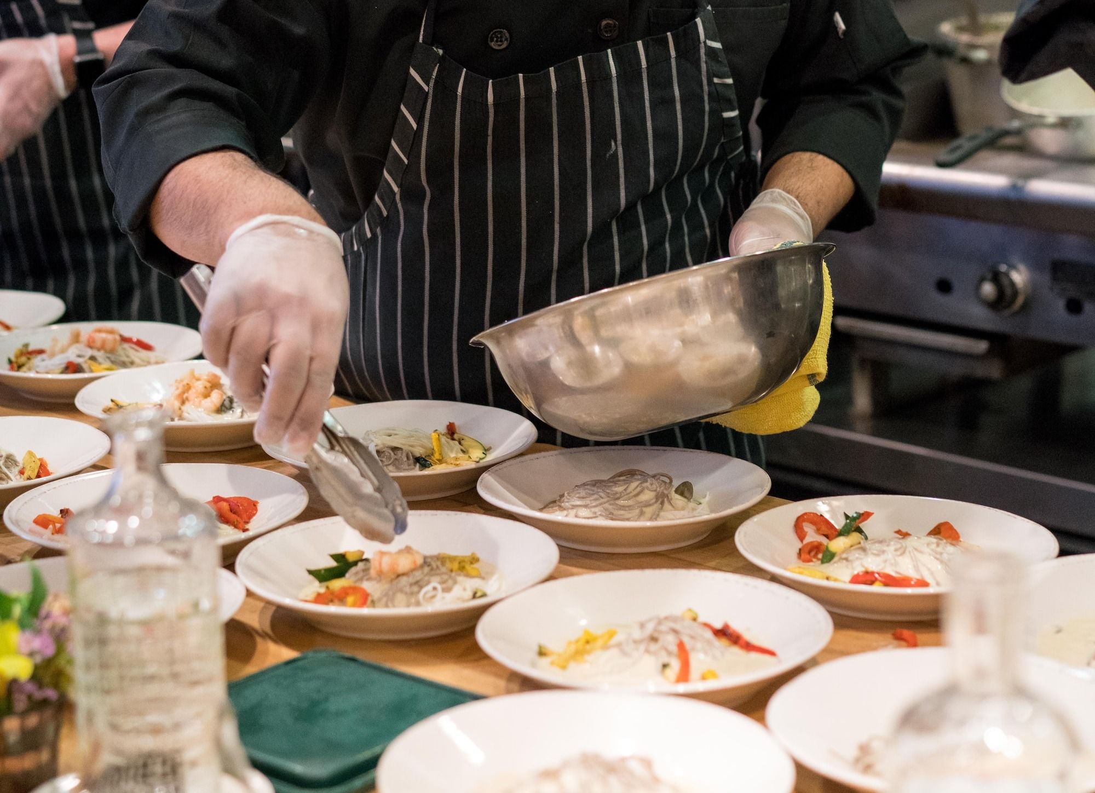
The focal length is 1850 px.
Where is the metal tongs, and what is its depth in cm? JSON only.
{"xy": [337, 459], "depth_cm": 152.8}
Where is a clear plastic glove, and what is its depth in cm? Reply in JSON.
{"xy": [279, 322], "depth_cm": 147.2}
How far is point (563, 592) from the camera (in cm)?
148.6
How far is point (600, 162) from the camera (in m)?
1.887
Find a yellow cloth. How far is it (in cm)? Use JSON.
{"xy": [790, 391], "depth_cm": 167.7}
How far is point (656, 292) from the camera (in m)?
1.465
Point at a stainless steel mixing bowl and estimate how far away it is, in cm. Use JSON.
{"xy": [666, 345], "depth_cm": 148.7}
